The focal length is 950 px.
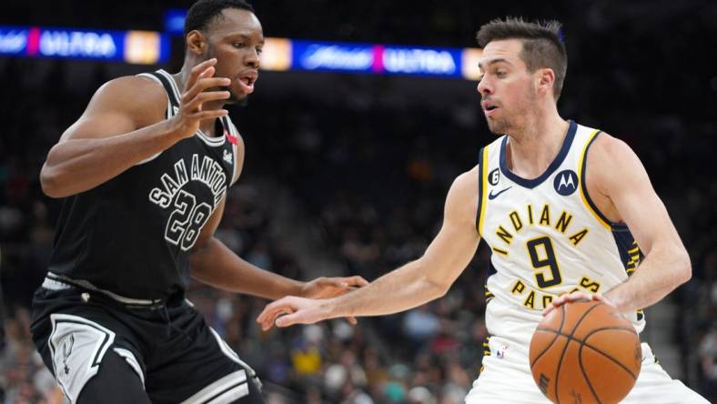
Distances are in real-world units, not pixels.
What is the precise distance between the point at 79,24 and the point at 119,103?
1246 centimetres

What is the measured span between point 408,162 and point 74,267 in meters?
14.7

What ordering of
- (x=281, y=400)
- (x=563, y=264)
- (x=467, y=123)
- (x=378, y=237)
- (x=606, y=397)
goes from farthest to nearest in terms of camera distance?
(x=467, y=123) > (x=378, y=237) > (x=281, y=400) > (x=563, y=264) > (x=606, y=397)

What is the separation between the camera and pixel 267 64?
16.0 meters

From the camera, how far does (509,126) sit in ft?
14.4

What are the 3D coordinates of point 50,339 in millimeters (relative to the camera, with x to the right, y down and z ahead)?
(-1312, 587, 4059)

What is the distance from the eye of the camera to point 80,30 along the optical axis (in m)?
15.5

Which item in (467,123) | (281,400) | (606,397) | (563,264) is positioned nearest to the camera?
(606,397)

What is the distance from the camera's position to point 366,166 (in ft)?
59.9

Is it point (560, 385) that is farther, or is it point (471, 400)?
point (471, 400)

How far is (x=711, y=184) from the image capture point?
17.8 m

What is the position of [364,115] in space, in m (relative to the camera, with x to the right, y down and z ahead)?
(0.12, -1.72, 18.91)

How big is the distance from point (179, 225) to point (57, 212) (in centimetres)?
1057

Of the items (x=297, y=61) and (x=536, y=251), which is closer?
(x=536, y=251)

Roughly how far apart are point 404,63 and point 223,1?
12310mm

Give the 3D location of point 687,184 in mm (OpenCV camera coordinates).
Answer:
(6216, -335, 18000)

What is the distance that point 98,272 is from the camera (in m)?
4.04

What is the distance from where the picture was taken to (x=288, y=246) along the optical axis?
625 inches

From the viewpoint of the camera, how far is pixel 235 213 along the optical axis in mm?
14852

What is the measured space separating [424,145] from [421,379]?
757 centimetres

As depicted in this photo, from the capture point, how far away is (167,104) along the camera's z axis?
4.17 metres

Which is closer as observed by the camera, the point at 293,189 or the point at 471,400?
the point at 471,400

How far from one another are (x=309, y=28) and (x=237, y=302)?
585 cm
